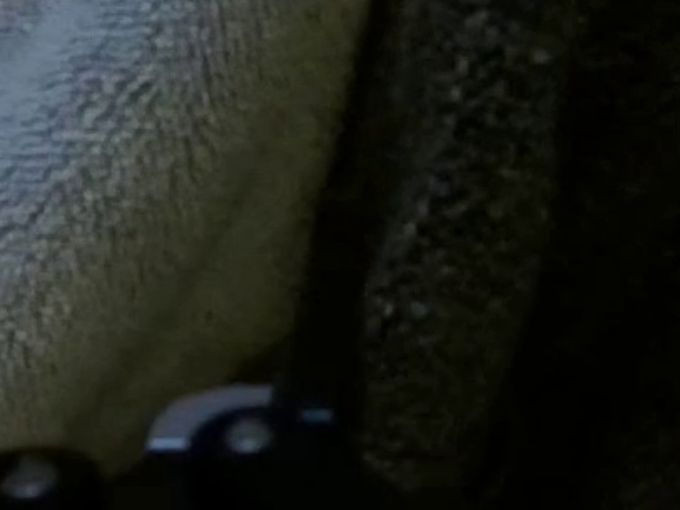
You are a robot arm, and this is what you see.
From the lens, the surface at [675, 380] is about 10.2 inches away.
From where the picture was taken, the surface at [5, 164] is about 7.3 inches away.
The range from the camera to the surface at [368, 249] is 7.6 inches.
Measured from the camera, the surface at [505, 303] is 7.5 inches away.
